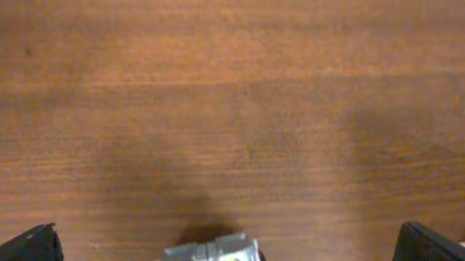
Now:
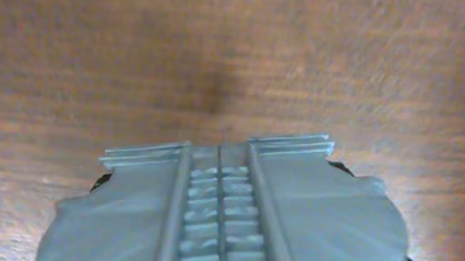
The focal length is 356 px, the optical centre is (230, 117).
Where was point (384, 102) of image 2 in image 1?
[299, 170]
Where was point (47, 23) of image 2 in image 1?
[95, 148]
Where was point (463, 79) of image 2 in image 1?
[342, 150]
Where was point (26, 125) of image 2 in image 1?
[83, 210]
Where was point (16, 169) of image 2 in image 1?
[76, 240]
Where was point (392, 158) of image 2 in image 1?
[310, 204]
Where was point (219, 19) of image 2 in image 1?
[195, 134]
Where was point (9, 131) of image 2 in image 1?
[72, 216]
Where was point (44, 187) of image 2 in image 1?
[94, 250]
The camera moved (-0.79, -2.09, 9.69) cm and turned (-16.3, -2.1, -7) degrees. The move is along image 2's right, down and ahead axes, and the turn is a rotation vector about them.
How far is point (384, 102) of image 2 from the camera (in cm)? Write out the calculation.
Match in image 1: (299, 170)
Lens distortion: small
Corrected for the turn = (299, 170) rotated by (16.3, 2.1, 7) degrees = (312, 77)
Disparity in x = 312 - 384 = -72 px
Pixels from centre = 312 - 230 = 82 px
Depth = (focal length * move right - pixels from centre * move ahead) / disparity = (356 * (-0.79) - 82 * 9.69) / (-72) = (-281.24 - 794.58) / (-72) = -1075.82 / (-72) = 14.9 cm
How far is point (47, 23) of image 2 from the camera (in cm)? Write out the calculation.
Match in image 1: (95, 148)
Lens distortion: small
Corrected for the turn = (95, 148) rotated by (16.3, 2.1, 7) degrees = (110, 30)
Disparity in x = 110 - 47 = 63 px
Pixels from centre = 110 - 230 = -120 px
Depth = (focal length * move right - pixels from centre * move ahead) / disparity = (356 * (-0.79) - (-120) * 9.69) / 63 = (-281.24 - (-1162.8)) / 63 = 881.56 / 63 = 14.0 cm
